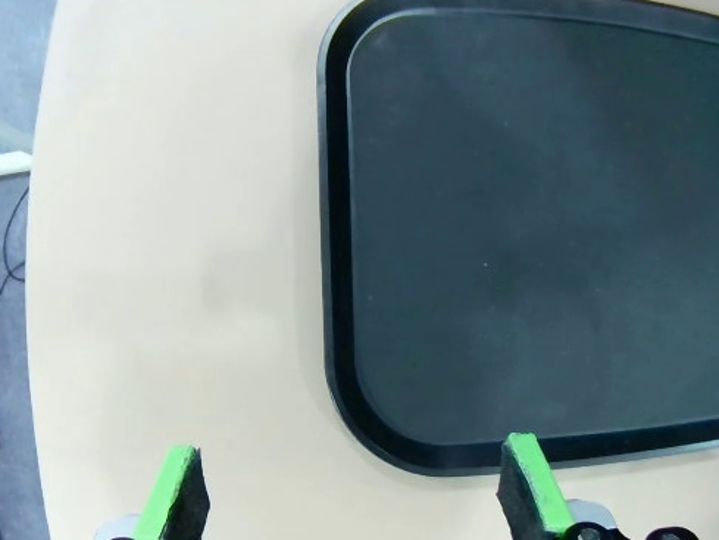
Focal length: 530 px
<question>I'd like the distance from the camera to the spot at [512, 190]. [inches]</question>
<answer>roughly 10.6 inches</answer>
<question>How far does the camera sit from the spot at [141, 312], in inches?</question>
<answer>roughly 10.8 inches</answer>
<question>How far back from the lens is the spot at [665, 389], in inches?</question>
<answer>roughly 10.1 inches</answer>
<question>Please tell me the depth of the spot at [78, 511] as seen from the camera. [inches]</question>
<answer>roughly 10.4 inches</answer>
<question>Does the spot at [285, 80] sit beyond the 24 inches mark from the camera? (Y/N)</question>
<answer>N</answer>
